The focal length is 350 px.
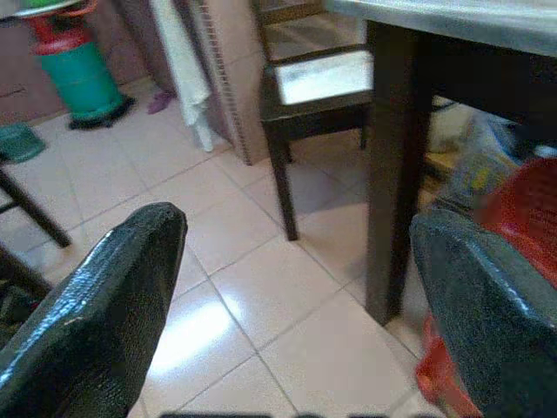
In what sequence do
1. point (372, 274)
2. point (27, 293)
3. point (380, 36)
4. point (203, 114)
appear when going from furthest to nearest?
point (203, 114)
point (27, 293)
point (372, 274)
point (380, 36)

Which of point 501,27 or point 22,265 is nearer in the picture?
point 501,27

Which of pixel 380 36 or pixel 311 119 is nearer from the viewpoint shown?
pixel 380 36

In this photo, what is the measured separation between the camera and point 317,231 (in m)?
1.06

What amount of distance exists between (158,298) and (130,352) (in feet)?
0.05

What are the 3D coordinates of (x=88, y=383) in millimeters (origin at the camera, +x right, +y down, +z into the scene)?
(-33, 31, 60)

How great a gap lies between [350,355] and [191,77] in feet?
3.31

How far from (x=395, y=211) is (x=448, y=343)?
0.49 m

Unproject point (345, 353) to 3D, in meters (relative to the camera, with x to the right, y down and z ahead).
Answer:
(0.152, 0.339, 0.801)

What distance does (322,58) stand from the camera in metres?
0.98

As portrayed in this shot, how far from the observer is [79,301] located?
0.06 metres

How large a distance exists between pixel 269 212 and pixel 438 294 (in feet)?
3.49

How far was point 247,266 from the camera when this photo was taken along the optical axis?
1012 millimetres

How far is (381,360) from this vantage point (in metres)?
0.78

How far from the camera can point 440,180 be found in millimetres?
1017

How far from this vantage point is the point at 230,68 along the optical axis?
3.636 feet

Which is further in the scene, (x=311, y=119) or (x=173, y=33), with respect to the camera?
(x=173, y=33)

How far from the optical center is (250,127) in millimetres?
1261

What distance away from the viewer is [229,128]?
1319 millimetres

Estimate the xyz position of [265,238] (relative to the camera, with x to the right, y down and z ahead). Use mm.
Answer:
(-39, 105, 1073)

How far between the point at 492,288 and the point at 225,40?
112.9cm

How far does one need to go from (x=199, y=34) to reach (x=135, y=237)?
3.831 ft

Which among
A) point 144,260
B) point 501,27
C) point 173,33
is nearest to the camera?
point 144,260
